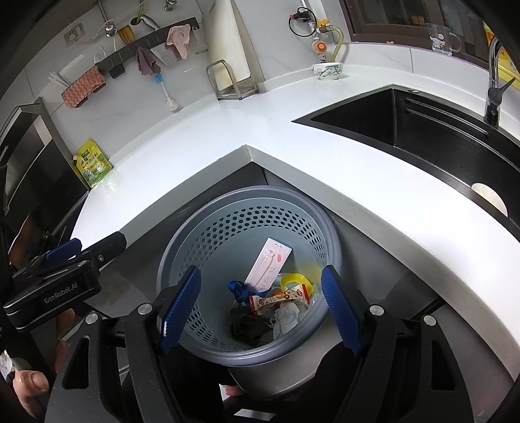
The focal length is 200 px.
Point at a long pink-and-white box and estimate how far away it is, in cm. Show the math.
Pixel: (270, 264)
Opposite edges: (255, 260), (278, 273)
Span in the image = √((278 - 255)² + (273 - 260)²) = 26 px
Actual span ≈ 5.5 cm
Distance from the camera = focal length · actual span / span in the image = 200 · 5.5 / 26 = 42.3 cm
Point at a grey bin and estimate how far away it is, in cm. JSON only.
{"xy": [207, 348], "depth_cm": 19.0}
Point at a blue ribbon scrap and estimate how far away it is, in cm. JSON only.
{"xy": [237, 290], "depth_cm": 38.2}
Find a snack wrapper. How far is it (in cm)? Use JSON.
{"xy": [279, 297], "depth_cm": 38.7}
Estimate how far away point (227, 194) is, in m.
0.334
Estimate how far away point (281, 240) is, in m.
0.391
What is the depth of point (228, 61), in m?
0.501
